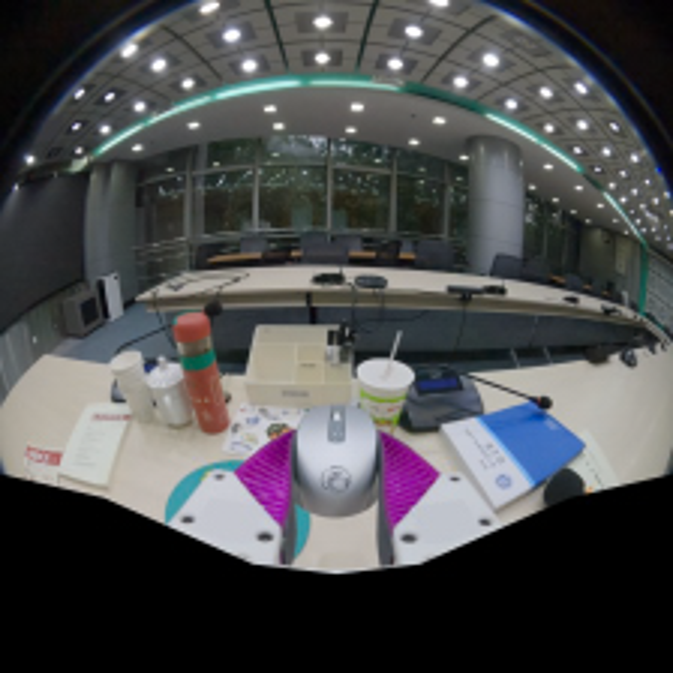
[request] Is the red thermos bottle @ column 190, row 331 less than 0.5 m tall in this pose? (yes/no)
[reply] Yes.
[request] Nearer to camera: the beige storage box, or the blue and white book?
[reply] Looks like the blue and white book.
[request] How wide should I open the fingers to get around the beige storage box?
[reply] I'd estimate 0.221 m.
